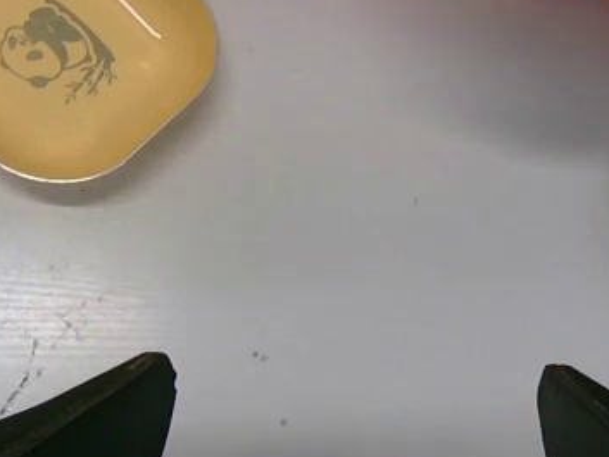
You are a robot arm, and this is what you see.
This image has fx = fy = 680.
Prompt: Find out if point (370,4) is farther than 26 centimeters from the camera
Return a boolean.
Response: True

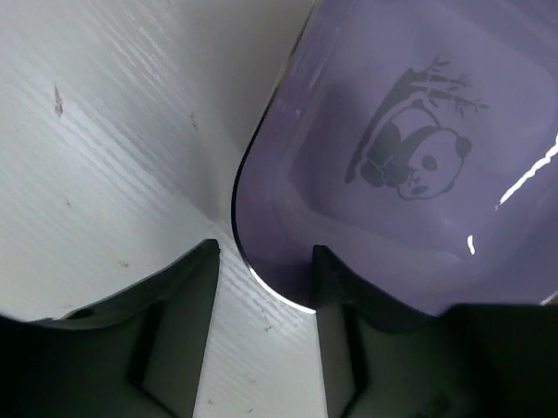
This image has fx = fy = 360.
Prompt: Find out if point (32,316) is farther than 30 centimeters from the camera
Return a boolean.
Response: False

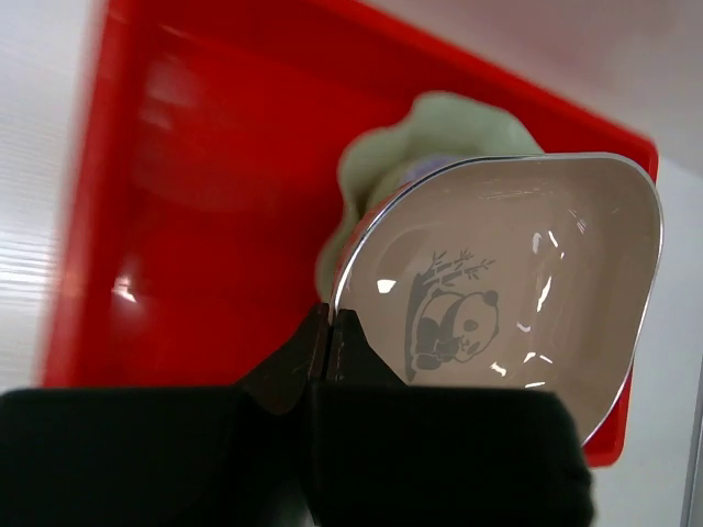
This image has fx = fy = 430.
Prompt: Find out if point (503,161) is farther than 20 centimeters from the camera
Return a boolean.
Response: False

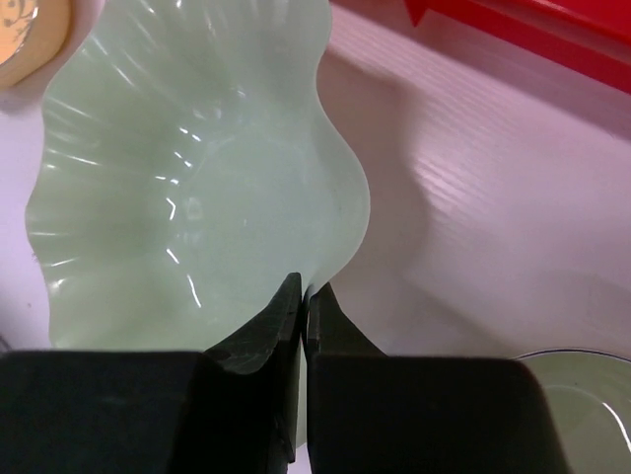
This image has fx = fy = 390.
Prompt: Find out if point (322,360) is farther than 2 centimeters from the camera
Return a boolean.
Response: True

